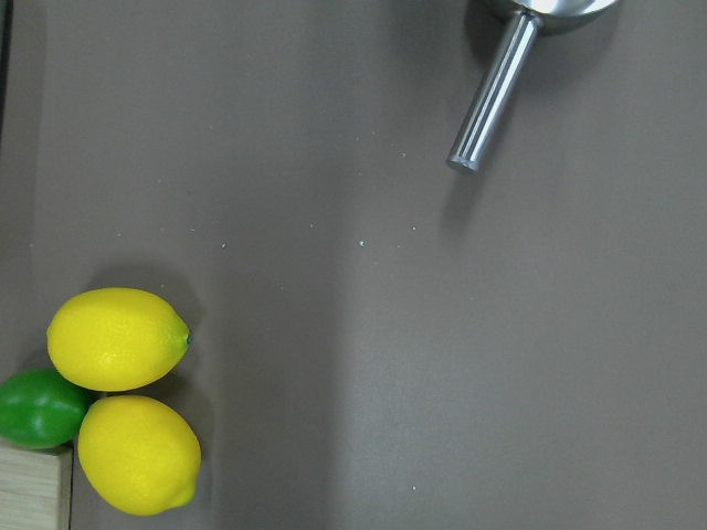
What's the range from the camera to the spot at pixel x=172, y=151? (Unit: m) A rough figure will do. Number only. 0.36
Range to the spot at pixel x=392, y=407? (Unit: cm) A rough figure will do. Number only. 36
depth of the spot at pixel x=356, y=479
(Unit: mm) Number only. 363
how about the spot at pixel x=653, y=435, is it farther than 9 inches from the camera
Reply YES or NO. YES
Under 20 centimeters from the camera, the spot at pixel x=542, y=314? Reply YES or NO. NO
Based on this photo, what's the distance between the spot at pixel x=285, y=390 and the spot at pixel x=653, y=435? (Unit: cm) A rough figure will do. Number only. 25
